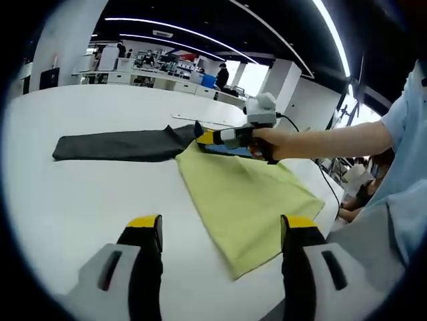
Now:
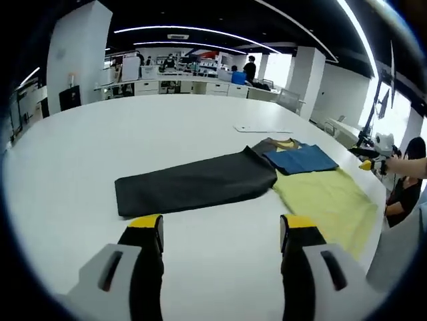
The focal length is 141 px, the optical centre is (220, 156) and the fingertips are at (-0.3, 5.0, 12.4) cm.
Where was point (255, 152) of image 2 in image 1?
[174, 131]
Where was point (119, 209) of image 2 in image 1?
[54, 154]
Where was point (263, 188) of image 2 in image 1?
[165, 156]
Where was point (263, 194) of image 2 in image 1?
[164, 161]
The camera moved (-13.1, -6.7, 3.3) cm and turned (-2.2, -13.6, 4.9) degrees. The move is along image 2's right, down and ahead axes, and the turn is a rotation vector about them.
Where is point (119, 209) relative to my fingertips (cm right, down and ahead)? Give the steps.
Match in image 1: (54, 154)
Lens distortion: too large to triangulate
Depth by eye ~ 16.6 cm
Right of the camera ~ -15.7 cm
Down from the camera ~ 8.2 cm
Offset = (right, down, depth) - fingertips = (-15.7, 8.2, 16.6) - (-0.3, 5.0, 12.4) = (-15.4, 3.2, 4.2) cm
Would the fingertips close on that exact spot? no
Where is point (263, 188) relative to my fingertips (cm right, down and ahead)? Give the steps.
Match in image 1: (165, 156)
Lens distortion: too large to triangulate
Depth by eye ~ 26.5 cm
Right of the camera ~ 8.5 cm
Down from the camera ~ 6.2 cm
Offset = (right, down, depth) - fingertips = (8.5, 6.2, 26.5) - (-0.3, 5.0, 12.4) = (8.8, 1.2, 14.1) cm
Would the fingertips close on that exact spot? no
